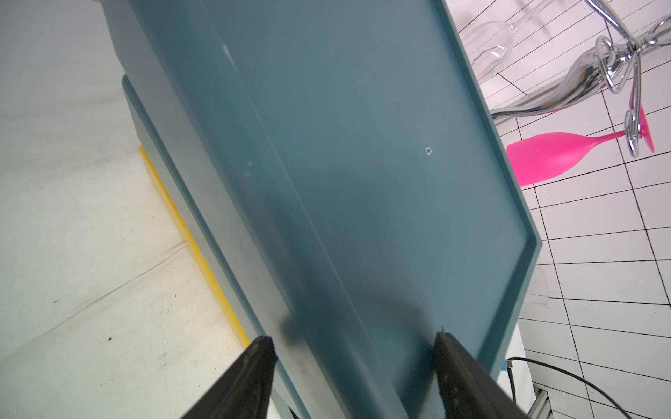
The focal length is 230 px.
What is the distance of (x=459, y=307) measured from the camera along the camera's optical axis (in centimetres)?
11.0

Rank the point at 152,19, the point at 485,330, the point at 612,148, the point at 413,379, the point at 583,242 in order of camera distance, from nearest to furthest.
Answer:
the point at 152,19, the point at 413,379, the point at 485,330, the point at 612,148, the point at 583,242

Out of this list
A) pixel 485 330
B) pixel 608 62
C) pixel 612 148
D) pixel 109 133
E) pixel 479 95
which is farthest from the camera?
pixel 612 148

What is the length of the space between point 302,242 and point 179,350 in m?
0.233

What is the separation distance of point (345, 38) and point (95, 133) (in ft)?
0.817

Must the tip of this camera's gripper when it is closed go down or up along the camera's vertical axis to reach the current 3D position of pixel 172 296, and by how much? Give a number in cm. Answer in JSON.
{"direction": "down", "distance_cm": 2.6}

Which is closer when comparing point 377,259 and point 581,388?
point 377,259

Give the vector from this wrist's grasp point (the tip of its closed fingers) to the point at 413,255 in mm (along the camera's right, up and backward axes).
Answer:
(30, 32, -4)

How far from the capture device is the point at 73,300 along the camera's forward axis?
0.602ft

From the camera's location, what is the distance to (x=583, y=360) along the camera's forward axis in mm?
562

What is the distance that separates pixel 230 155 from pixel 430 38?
0.140 meters

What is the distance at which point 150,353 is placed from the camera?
7.99 inches

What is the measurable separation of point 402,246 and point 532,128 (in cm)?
72.4

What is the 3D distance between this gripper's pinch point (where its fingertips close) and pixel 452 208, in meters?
0.081

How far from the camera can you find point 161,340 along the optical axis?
0.685 feet

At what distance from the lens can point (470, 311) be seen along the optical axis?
11.4 cm

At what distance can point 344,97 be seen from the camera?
91mm

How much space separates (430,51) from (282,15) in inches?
3.77

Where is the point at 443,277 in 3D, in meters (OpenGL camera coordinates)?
(0.046, -0.029, -0.108)

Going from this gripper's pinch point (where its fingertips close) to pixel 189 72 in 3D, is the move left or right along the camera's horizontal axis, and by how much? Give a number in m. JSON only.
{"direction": "left", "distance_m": 0.041}

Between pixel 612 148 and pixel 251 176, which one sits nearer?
pixel 251 176

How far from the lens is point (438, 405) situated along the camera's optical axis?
0.296ft

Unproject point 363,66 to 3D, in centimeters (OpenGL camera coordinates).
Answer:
(0.9, 5.8, -10.1)

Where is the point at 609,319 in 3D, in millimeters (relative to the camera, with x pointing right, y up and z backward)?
(596, -231, -525)

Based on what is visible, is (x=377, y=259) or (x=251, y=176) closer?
(x=251, y=176)

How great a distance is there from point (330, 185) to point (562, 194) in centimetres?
73.1

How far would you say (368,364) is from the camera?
6.9cm
